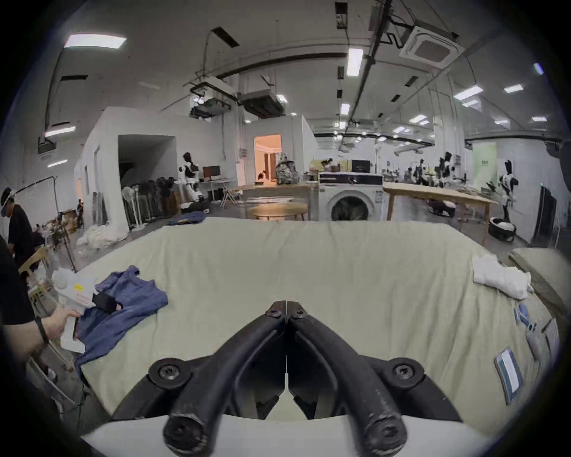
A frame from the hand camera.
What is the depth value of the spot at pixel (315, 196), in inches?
60.7 in
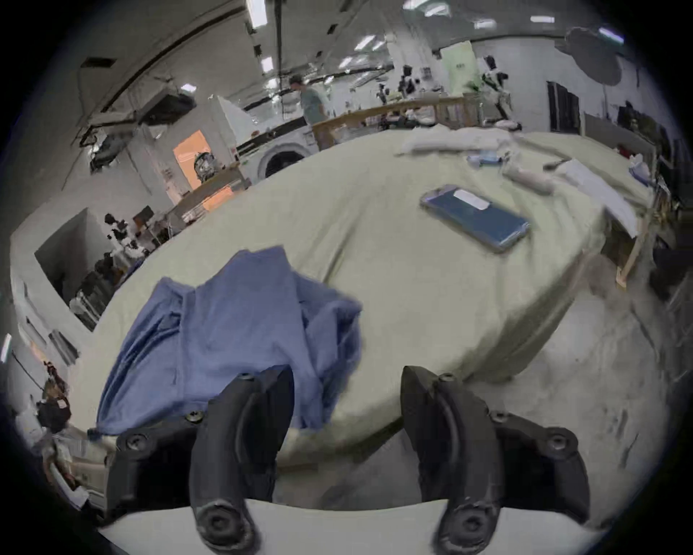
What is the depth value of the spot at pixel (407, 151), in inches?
19.0 in
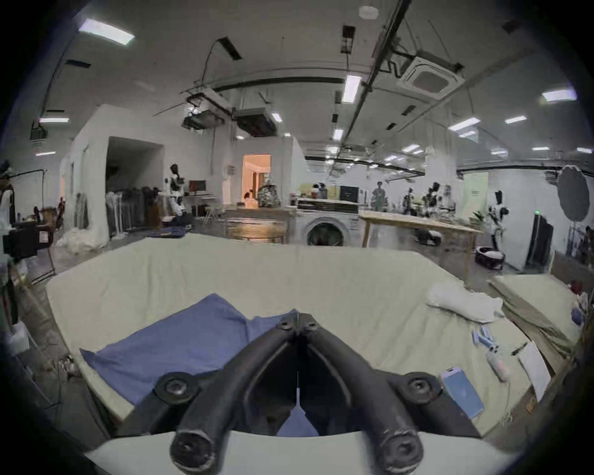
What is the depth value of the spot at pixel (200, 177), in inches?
216.1 in
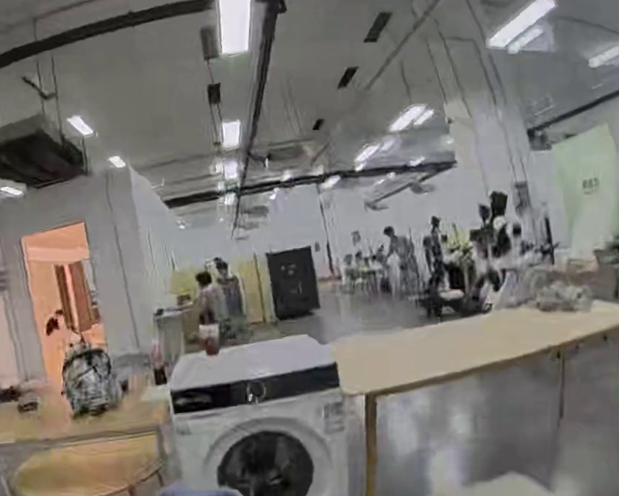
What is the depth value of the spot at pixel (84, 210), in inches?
228.0 in
